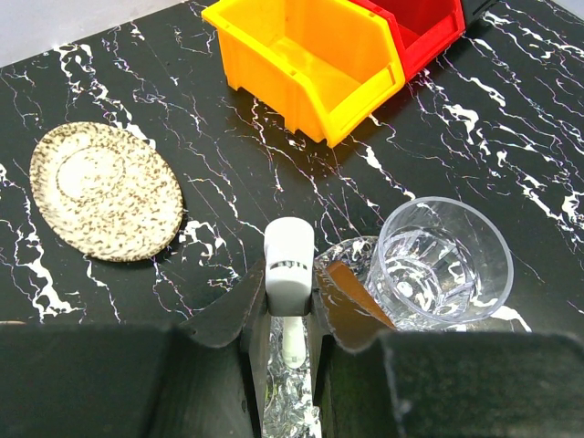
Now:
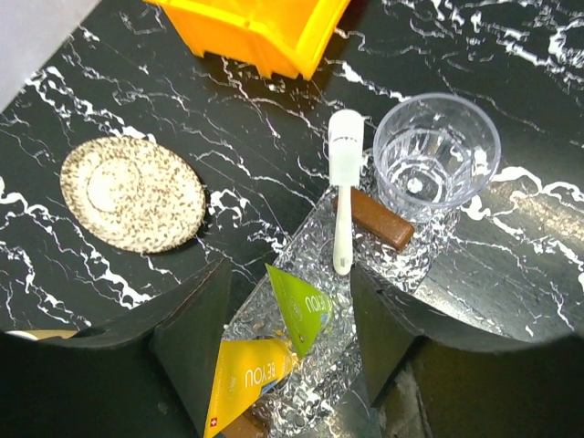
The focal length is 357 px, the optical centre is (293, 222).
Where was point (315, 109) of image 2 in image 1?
[327, 177]
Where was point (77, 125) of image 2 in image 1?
[82, 103]
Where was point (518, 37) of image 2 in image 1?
[537, 185]
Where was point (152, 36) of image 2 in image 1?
[196, 56]
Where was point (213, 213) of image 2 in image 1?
[182, 241]
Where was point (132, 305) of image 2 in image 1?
[45, 309]
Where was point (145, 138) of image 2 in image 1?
[146, 141]
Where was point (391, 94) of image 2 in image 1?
[405, 191]
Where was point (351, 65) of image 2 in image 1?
[375, 151]
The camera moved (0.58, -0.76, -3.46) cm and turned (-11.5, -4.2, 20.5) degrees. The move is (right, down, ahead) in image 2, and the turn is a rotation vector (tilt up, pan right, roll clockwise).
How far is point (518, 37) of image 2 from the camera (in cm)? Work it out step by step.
Same point in image 1: (537, 185)
Lens distortion: small
With the camera's turn undone = (537, 185) rotated by (11.5, 4.2, -20.5) degrees = (550, 6)
Parallax in x = 550 - 518 = 32 px
Pixels from centre = 550 - 293 = 257 px
Depth = (focal length * move right - pixels from centre * move ahead) / parallax = (357 * 0.58 - 257 * (-3.46)) / 32 = (207.06 - (-889.22)) / 32 = 1096.28 / 32 = 34.3 cm
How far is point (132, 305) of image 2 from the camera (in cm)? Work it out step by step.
Same point in image 1: (45, 309)
Lens distortion: small
With the camera's turn undone = (45, 309) rotated by (11.5, 4.2, -20.5) degrees = (121, 304)
Parallax in x = 121 - 132 = -11 px
Pixels from centre = 121 - 293 = -172 px
Depth = (focal length * move right - pixels from centre * move ahead) / parallax = (357 * 0.58 - (-172) * (-3.46)) / (-11) = (207.06 - 595.12) / (-11) = -388.06 / (-11) = 35.3 cm
